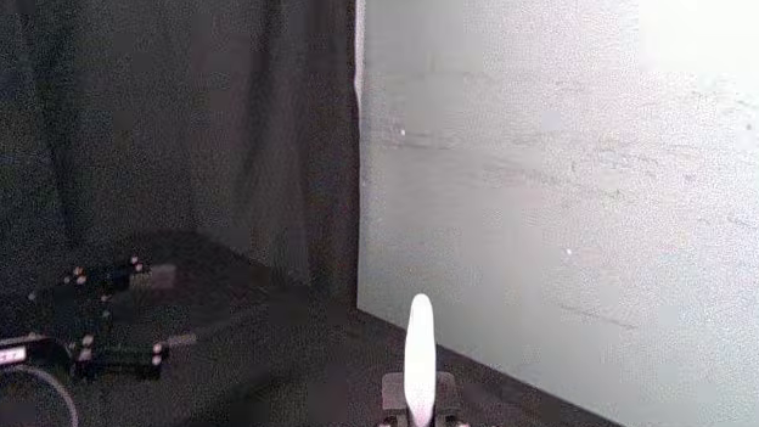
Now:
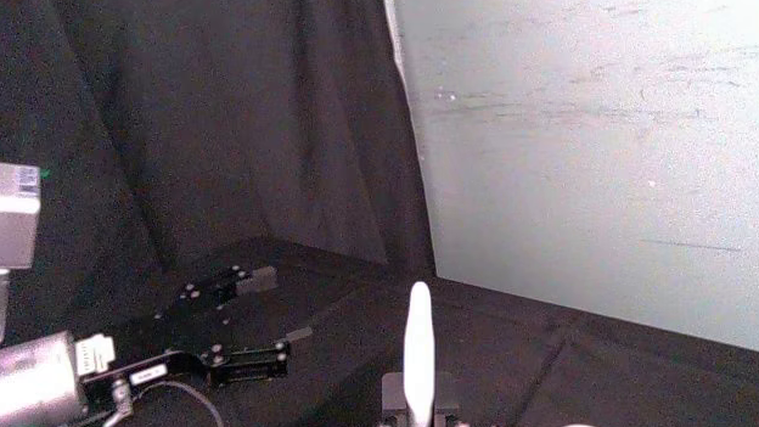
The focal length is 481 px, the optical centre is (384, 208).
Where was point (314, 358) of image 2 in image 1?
[199, 365]
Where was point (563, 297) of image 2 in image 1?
[472, 346]
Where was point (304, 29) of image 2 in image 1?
[270, 35]
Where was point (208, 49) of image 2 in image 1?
[167, 32]
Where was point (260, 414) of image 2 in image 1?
[125, 415]
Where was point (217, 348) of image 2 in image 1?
[87, 340]
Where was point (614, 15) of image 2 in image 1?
[561, 88]
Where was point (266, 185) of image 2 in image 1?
[200, 180]
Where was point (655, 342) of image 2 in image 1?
[533, 404]
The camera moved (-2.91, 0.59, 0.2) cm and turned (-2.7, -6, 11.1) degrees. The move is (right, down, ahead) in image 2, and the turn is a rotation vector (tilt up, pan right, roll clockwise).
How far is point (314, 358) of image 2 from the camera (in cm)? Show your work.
Same point in image 1: (199, 365)
Lens distortion: small
Corrected for the turn = (199, 365) rotated by (2.7, 6, -11.1) degrees = (286, 362)
Parallax in x = 286 - 314 = -28 px
Pixels from centre = 286 - 384 = -98 px
Depth = (focal length * move right - pixels from centre * move ahead) / parallax = (481 * (-2.91) - (-98) * 0.2) / (-28) = (-1399.71 - (-19.6)) / (-28) = -1380.11 / (-28) = 49.3 cm
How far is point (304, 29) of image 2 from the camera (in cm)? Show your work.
Same point in image 1: (270, 35)
Lens distortion: small
Corrected for the turn = (270, 35) rotated by (2.7, 6, -11.1) degrees = (287, 34)
Parallax in x = 287 - 304 = -17 px
Pixels from centre = 287 - 384 = -97 px
Depth = (focal length * move right - pixels from centre * move ahead) / parallax = (481 * (-2.91) - (-97) * 0.2) / (-17) = (-1399.71 - (-19.4)) / (-17) = -1380.31 / (-17) = 81.2 cm
